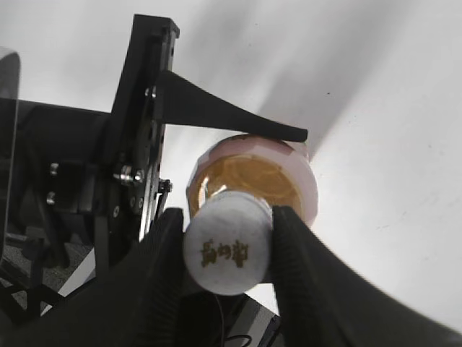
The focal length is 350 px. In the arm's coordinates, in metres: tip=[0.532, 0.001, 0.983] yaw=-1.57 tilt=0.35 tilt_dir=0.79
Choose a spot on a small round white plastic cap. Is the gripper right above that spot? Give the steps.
Small round white plastic cap: pixel (227, 251)
Spot straight below the gripper: (229, 234)
Offset right in the image ≈ 0.002 m
Offset up in the image ≈ -0.001 m
Image right, in the arm's axes = (cos(yaw), sin(yaw)) = (cos(-1.57), sin(-1.57)) = (0.001, -1.000)
Image up, in the arm's axes = (-sin(yaw), cos(yaw)) = (1.000, 0.001)
Move = offset right · image right + offset up · image up = 0.002 · (0.001, -1.000) + (-0.001) · (1.000, 0.001) = (-0.001, -0.002) m
Target = tip + move = (0.532, 0.001) + (-0.001, -0.002) = (0.531, -0.001) m
Distance to move = √((-0.001)² + (-0.002)²) = 0.002 m
Lined up (within 0.02 m)? 0.002 < 0.02, so yes
